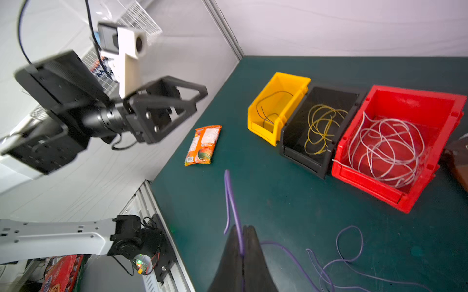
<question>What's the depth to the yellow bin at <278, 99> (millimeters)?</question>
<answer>518 mm</answer>
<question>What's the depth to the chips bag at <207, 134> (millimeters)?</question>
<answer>632 mm</answer>
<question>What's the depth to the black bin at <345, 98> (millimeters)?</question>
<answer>382 mm</answer>
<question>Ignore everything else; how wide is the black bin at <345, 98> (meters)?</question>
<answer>0.12 m</answer>
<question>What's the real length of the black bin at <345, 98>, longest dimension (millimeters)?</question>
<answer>190 mm</answer>
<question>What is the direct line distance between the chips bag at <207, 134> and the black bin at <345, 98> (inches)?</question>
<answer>18 in</answer>
